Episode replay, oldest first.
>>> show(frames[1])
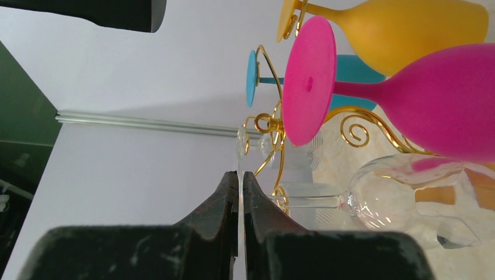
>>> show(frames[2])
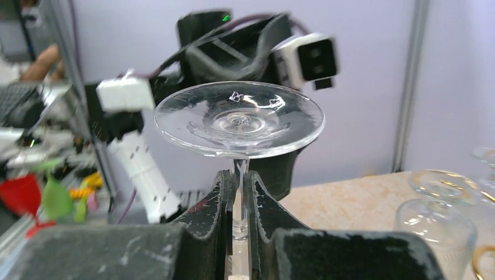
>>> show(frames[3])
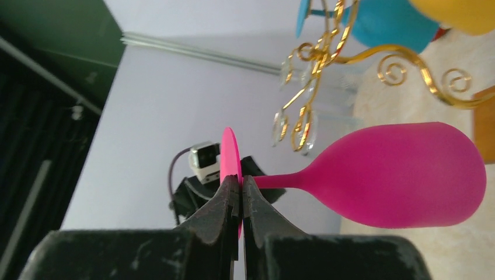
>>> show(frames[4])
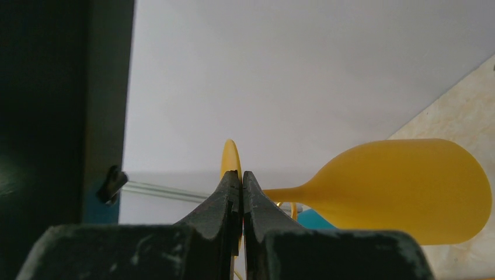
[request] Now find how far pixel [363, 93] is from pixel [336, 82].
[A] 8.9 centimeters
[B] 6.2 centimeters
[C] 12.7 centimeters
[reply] [B] 6.2 centimeters
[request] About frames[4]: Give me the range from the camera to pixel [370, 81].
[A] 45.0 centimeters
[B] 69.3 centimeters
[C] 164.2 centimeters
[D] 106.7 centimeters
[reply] [A] 45.0 centimeters
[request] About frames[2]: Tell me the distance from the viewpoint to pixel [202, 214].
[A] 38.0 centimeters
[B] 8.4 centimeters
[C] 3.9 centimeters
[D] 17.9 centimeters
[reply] [B] 8.4 centimeters
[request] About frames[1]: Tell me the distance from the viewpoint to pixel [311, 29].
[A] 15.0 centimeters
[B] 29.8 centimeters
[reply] [A] 15.0 centimeters
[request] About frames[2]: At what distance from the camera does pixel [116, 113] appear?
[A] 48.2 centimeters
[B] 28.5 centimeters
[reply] [A] 48.2 centimeters
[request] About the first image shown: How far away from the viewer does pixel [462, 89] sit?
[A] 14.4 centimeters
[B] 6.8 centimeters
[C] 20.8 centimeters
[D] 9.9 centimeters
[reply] [A] 14.4 centimeters
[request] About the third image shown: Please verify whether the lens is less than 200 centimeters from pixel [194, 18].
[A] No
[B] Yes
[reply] [B] Yes
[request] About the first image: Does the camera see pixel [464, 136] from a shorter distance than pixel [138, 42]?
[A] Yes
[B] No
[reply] [A] Yes
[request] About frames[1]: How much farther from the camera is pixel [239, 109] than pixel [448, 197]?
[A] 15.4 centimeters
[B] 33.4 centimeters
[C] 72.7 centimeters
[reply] [C] 72.7 centimeters
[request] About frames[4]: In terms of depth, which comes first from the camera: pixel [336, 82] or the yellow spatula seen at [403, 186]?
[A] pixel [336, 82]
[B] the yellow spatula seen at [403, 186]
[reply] [B] the yellow spatula seen at [403, 186]
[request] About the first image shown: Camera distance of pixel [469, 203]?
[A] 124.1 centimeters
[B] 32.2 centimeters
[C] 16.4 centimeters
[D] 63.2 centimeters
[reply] [C] 16.4 centimeters
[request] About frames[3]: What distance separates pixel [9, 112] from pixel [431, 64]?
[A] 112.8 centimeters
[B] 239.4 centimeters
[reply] [B] 239.4 centimeters
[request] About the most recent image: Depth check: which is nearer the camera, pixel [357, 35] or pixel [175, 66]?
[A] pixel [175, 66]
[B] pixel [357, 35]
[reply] [B] pixel [357, 35]
